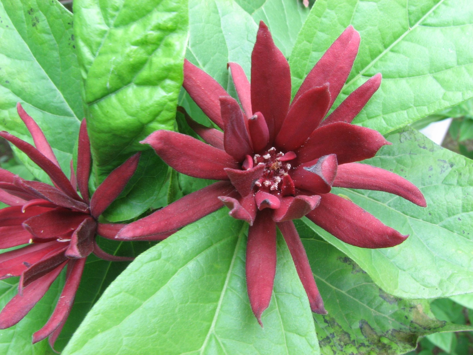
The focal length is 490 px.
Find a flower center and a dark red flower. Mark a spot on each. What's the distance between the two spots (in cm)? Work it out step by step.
Flower center: at (272, 168), depth ≈ 9.1 cm
Dark red flower: at (278, 161), depth ≈ 9.2 cm
Difference across the image ≈ 0.2 cm
Depth difference = 9.2 - 9.1 = 0.1 cm
Distance = √(difference across the image² + depth difference²) = √(0.2² + 0.1²) = 0.2 cm
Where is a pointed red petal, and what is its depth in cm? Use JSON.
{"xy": [270, 81], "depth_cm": 8.9}
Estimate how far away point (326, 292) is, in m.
0.123
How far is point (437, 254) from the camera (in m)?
0.103
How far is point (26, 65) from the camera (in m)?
0.111
